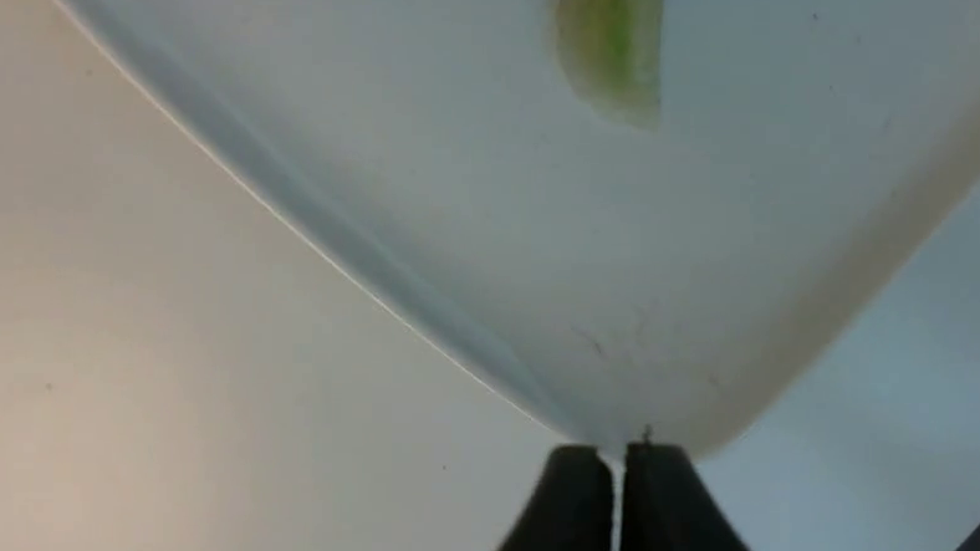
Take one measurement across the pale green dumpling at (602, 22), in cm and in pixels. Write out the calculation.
Actual span: about 2.5 cm
Opposite edges: (557, 20), (660, 26)
Apparent span = sqrt((660 - 557)^2 + (26 - 20)^2) = 103 px
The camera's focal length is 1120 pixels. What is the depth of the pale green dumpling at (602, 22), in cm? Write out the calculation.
Depth = focal length * actual span / apparent span = 1120 * 2.5 / 103 = 27.2 cm
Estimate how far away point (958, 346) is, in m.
0.33
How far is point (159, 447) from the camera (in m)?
0.26
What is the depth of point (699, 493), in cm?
10.1
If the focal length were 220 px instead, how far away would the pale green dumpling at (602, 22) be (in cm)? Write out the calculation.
Depth = focal length * actual span / apparent span = 220 * 2.5 / 103 = 5.3 cm
